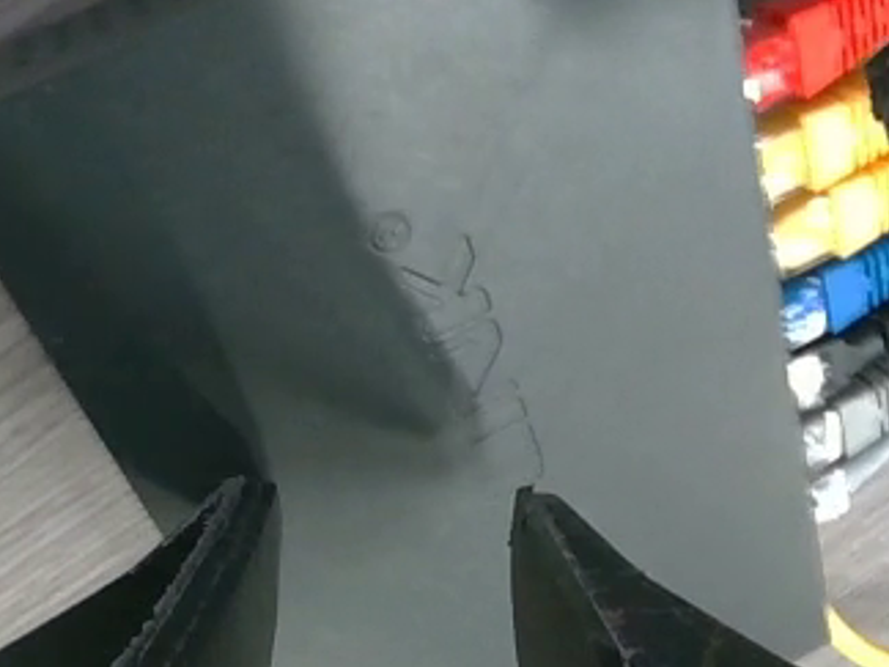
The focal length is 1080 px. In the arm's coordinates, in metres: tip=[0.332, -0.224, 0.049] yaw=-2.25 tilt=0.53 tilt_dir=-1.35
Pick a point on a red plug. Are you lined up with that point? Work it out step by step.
Red plug: at (816, 31)
Spot straight below the gripper: (368, 469)
Gap right in the picture ≈ 0.071 m
Gap up in the picture ≈ 0.057 m
Picture right, in the arm's axes = (cos(yaw), sin(yaw)) = (cos(-2.25), sin(-2.25)) = (-0.628, -0.778)
Picture up, in the arm's axes = (-sin(yaw), cos(yaw)) = (0.778, -0.628)
Move = gap right × picture right + gap up × picture up = 0.071 × (-0.628, -0.778) + 0.057 × (0.778, -0.628) = (0.000, -0.091) m
Goal = tip + move = (0.332, -0.224) + (0.000, -0.091) = (0.332, -0.315) m
Length of the move = √(0.000² + (-0.091)²) = 0.091 m
Lined up (within 0.02 m)? 0.091 ≥ 0.02, so no
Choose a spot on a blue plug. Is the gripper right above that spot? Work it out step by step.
Blue plug: at (871, 289)
Spot straight below the gripper: (368, 469)
Gap right in the picture ≈ 0.090 m
Gap up in the picture ≈ 0.014 m
Picture right, in the arm's axes = (cos(yaw), sin(yaw)) = (cos(-2.25), sin(-2.25)) = (-0.628, -0.778)
Picture up, in the arm's axes = (-sin(yaw), cos(yaw)) = (0.778, -0.628)
Move = gap right × picture right + gap up × picture up = 0.090 × (-0.628, -0.778) + 0.014 × (0.778, -0.628) = (-0.046, -0.079) m
Goal = tip + move = (0.332, -0.224) + (-0.046, -0.079) = (0.286, -0.303) m
Length of the move = √((-0.046)² + (-0.079)²) = 0.091 m
Lined up (within 0.02 m)? 0.091 ≥ 0.02, so no
